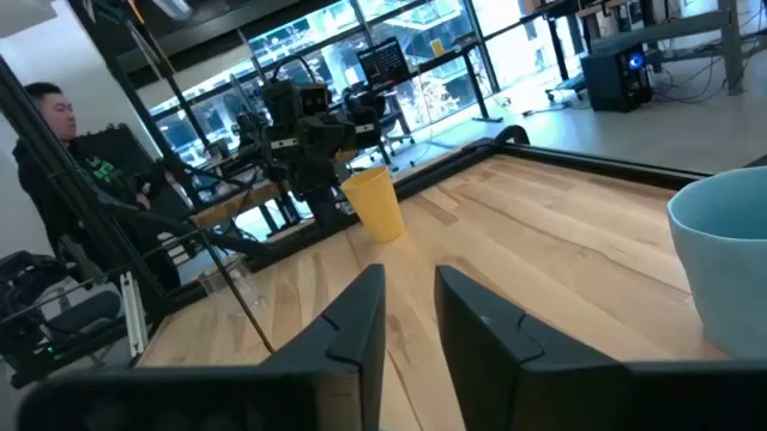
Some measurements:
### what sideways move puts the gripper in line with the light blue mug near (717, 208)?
21.4 cm right

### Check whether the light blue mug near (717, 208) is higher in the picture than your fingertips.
Yes

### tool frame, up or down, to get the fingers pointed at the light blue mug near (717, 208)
Down

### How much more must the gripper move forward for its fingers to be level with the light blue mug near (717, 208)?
Approx. 14.9 cm

